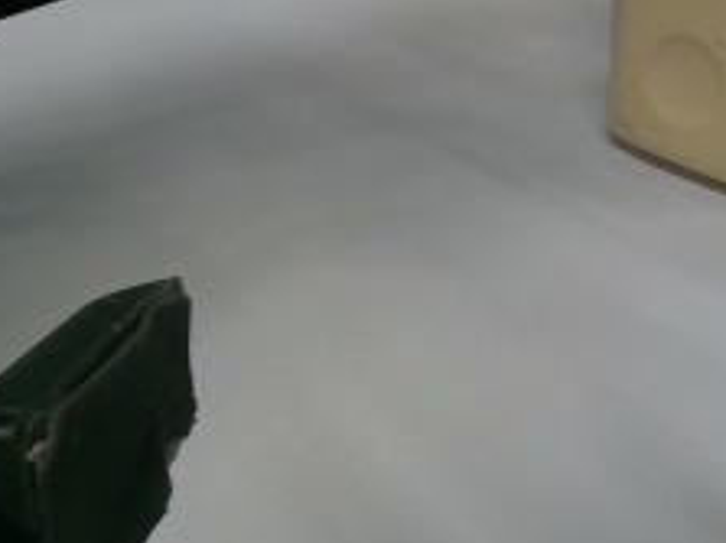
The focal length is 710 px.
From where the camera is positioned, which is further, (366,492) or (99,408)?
(366,492)

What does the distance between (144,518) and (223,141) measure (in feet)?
0.90

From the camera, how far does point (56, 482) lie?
0.07 metres

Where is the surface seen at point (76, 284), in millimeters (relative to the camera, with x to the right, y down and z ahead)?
(-108, 5, 276)

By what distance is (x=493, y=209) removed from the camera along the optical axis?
10.65 inches

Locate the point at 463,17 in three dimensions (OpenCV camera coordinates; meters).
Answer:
(0.059, -0.146, 0.405)

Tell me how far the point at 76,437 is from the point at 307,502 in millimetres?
131

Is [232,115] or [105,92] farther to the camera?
[105,92]

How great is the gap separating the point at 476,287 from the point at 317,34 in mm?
234

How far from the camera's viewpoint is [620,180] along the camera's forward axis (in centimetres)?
27.2

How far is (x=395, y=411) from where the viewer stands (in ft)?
0.68

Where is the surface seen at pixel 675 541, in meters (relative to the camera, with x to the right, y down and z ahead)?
(0.076, 0.065, 0.165)

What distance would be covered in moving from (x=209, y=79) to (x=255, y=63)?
0.089ft

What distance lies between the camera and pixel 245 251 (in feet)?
0.90

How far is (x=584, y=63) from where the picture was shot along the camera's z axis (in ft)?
1.14

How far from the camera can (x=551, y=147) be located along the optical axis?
295 millimetres

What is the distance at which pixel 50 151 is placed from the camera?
0.36m

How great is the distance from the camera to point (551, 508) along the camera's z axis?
0.18 metres

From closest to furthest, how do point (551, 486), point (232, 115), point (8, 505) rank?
point (8, 505), point (551, 486), point (232, 115)

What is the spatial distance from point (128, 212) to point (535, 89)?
193 millimetres

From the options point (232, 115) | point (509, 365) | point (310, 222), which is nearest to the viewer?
point (509, 365)

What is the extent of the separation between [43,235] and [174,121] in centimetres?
9.2

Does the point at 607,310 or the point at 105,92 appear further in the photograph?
the point at 105,92
